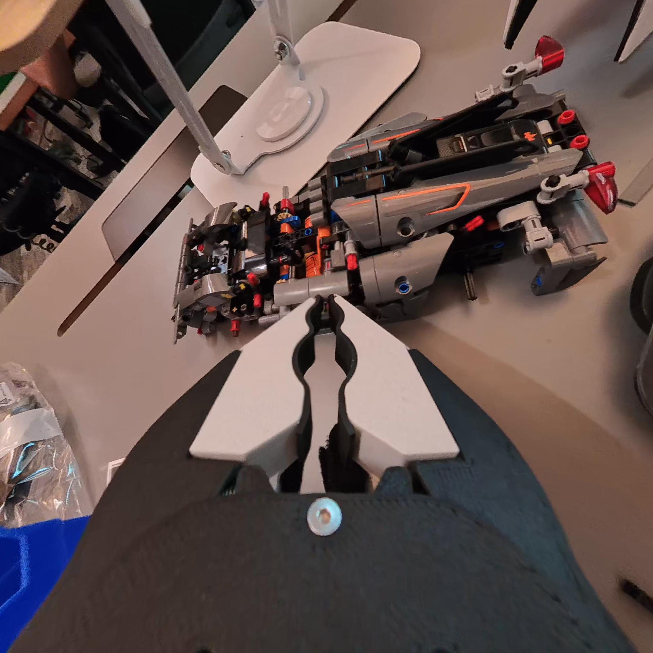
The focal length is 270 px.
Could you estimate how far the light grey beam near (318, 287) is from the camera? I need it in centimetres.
15.0

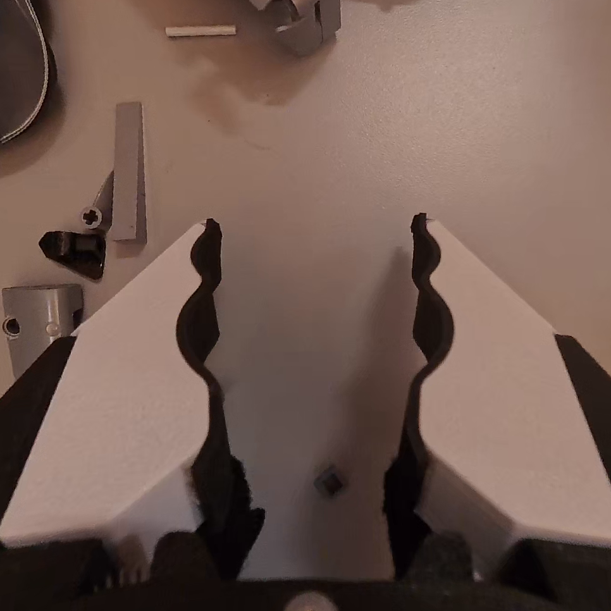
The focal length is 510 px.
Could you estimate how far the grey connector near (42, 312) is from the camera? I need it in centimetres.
15.7

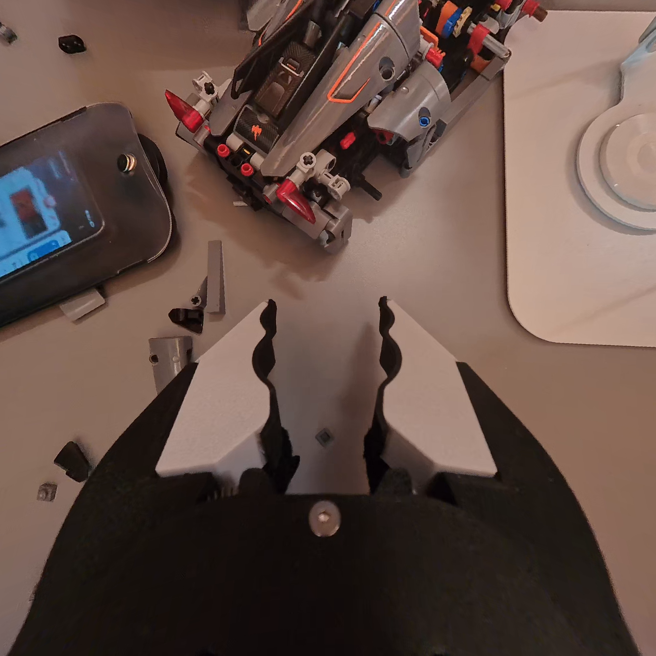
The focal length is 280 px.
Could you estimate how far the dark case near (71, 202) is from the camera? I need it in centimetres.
16.5

